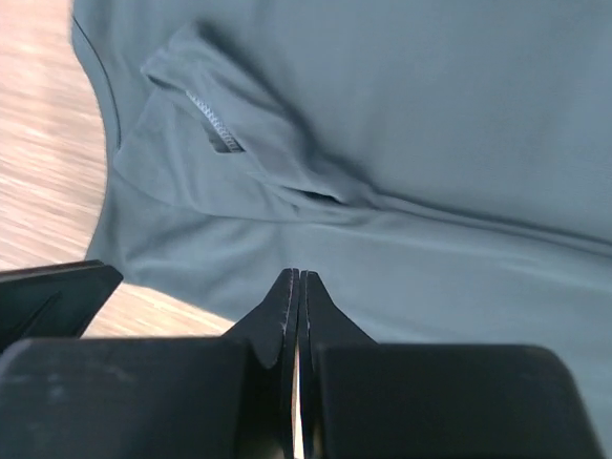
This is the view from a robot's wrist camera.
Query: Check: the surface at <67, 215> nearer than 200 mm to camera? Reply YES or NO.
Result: NO
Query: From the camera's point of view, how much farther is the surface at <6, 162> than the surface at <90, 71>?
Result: approx. 69 mm
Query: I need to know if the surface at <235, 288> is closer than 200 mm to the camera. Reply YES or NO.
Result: NO
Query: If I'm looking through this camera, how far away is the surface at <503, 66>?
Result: approx. 182 mm
